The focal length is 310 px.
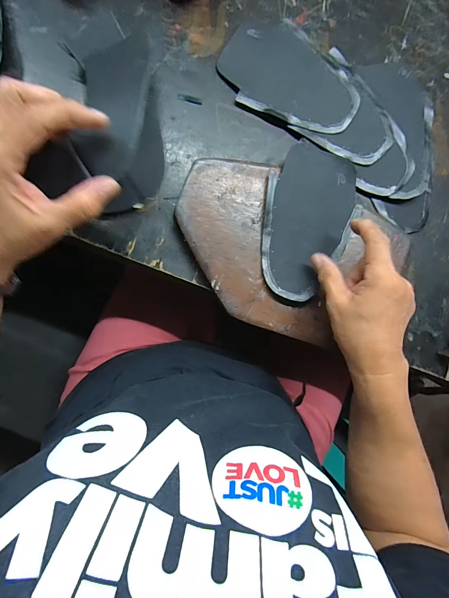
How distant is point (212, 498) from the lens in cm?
20.6

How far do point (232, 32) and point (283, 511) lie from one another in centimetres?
47.5

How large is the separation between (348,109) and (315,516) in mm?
412

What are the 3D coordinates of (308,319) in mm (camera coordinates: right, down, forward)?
(93, 23, 340)

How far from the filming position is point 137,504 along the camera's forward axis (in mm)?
180

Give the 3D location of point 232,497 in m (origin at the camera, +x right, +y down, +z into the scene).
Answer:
(0.005, 0.135, 0.208)

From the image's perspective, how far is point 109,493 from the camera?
7.02 inches

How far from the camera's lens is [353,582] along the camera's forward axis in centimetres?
17.6

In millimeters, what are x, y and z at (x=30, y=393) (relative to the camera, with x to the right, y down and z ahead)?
(-332, 162, 523)

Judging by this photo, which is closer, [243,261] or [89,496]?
[89,496]

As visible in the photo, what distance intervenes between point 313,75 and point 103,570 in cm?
47.6

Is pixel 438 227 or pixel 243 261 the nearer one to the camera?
pixel 243 261

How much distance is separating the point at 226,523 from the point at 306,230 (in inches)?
11.03

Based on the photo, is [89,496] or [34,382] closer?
[89,496]

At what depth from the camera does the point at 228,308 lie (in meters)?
0.330

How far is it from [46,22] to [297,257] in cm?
36.5

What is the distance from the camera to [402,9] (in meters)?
0.394

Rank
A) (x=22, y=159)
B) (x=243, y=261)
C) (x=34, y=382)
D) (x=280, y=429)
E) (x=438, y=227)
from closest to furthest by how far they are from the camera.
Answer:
(x=22, y=159) < (x=280, y=429) < (x=243, y=261) < (x=438, y=227) < (x=34, y=382)

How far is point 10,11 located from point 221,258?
0.332 meters

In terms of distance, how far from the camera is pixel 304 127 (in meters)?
0.361

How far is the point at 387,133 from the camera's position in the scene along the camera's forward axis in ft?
1.209

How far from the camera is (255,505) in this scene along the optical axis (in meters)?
0.203

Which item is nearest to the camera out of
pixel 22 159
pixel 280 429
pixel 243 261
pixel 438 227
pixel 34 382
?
pixel 22 159
